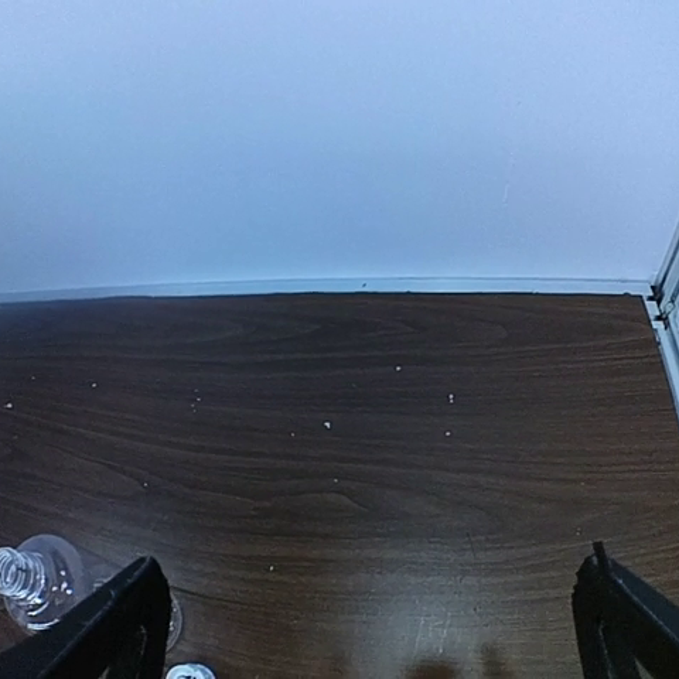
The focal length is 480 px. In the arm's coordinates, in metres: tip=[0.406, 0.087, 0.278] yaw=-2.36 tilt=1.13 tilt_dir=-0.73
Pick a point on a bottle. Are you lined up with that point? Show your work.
Bottle: at (44, 576)
Spot straight below the gripper: (419, 653)
Offset right in the picture ≈ -0.199 m
Offset up in the picture ≈ 0.014 m
Picture right, in the arm's axes = (cos(yaw), sin(yaw)) = (cos(-2.36), sin(-2.36)) = (-0.710, -0.704)
Picture up, in the arm's axes = (-sin(yaw), cos(yaw)) = (0.704, -0.710)
Move = offset right · picture right + offset up · picture up = -0.199 · (-0.710, -0.704) + 0.014 · (0.704, -0.710) = (0.151, 0.130) m
New position = tip + move = (0.406, 0.087) + (0.151, 0.130) = (0.557, 0.217) m
Distance to move = √(0.151² + 0.130²) = 0.199 m
Lined up (within 0.02 m)? 0.199 ≥ 0.02, so no
